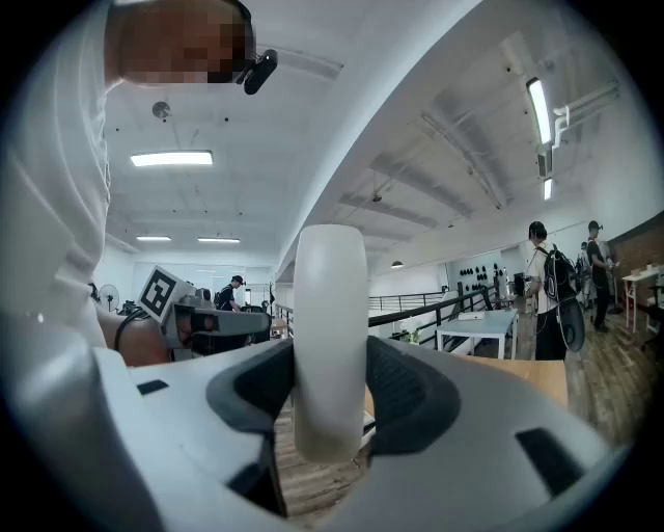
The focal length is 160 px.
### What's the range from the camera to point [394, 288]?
7.57 m

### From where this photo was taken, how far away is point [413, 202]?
4.26 m

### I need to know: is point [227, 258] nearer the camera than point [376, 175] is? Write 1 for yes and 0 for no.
0

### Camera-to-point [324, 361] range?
0.08 m

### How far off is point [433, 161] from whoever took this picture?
2.52 m

